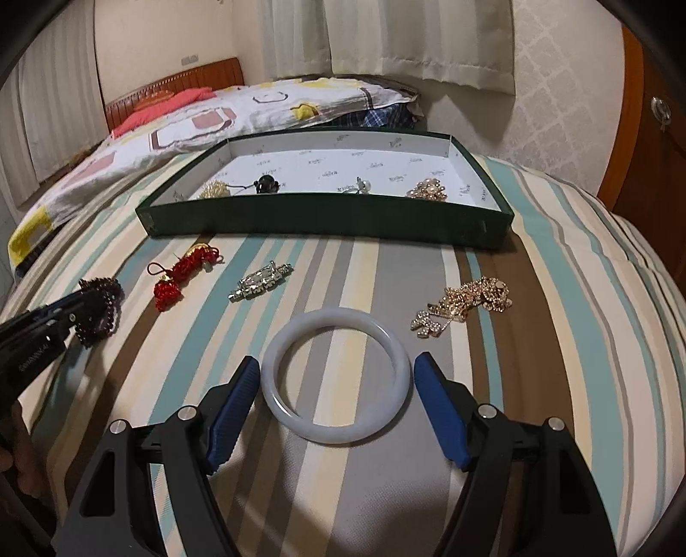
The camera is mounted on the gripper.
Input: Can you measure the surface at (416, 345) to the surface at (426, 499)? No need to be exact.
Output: Roughly 8 cm in a straight line.
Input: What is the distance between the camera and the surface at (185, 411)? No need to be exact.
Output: Looks like 7 cm.
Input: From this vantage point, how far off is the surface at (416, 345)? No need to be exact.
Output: I'd say 13 cm.
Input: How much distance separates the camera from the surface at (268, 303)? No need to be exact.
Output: It's roughly 15 cm from the lens.
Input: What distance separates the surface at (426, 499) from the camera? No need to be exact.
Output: The depth is 8 cm.
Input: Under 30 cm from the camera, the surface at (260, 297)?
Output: Yes
